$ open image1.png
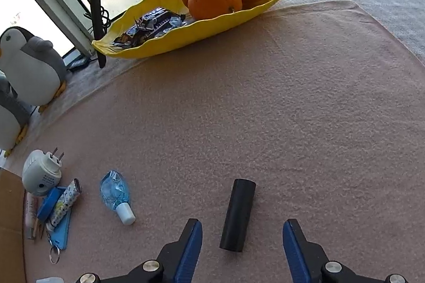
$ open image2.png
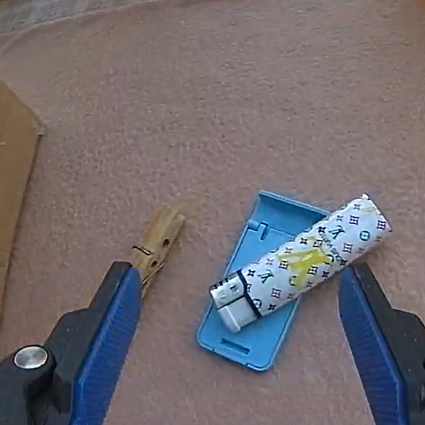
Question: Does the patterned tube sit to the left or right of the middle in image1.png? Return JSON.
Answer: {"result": "left"}

